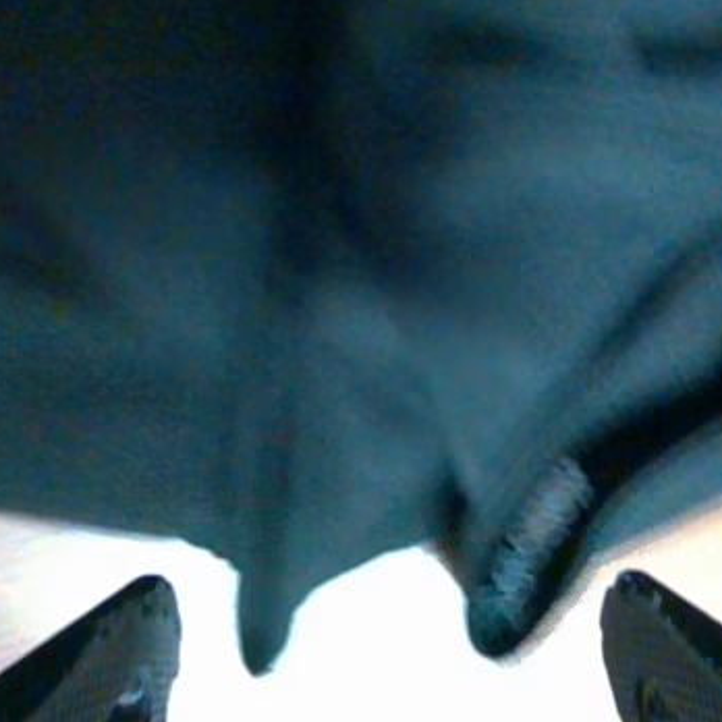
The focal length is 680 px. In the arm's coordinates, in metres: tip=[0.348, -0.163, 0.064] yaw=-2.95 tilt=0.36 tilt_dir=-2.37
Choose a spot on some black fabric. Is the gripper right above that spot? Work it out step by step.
Black fabric: pixel (343, 252)
Spot straight below the gripper: (302, 435)
Offset right in the image ≈ 0.011 m
Offset up in the image ≈ 0.043 m
Image right, in the arm's axes = (cos(yaw), sin(yaw)) = (cos(-2.95), sin(-2.95)) = (-0.982, -0.190)
Image up, in the arm's axes = (-sin(yaw), cos(yaw)) = (0.190, -0.982)
Move = offset right × image right + offset up × image up = 0.011 × (-0.982, -0.190) + 0.043 × (0.190, -0.982) = (-0.003, -0.044) m
Target = tip + move = (0.348, -0.163) + (-0.003, -0.044) = (0.345, -0.207) m
Length of the move = √((-0.003)² + (-0.044)²) = 0.044 m
Lined up (within 0.02 m)? 0.044 ≥ 0.02, so no
